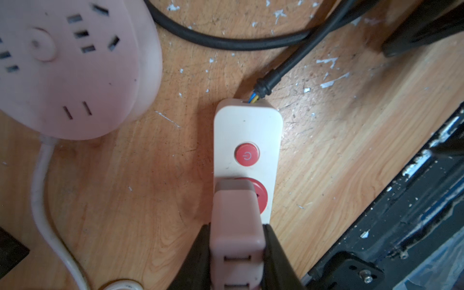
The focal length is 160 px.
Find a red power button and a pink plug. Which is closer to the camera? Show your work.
Red power button: at (247, 155), depth ≈ 10.7 cm
Pink plug: at (237, 218), depth ≈ 8.1 cm
Compare the depths: 8.1 < 10.7
Closer: pink plug
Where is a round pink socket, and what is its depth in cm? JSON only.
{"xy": [70, 65], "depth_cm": 8.8}
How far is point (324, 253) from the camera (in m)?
0.191
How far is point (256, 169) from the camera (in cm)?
11.3
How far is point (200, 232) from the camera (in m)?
0.085
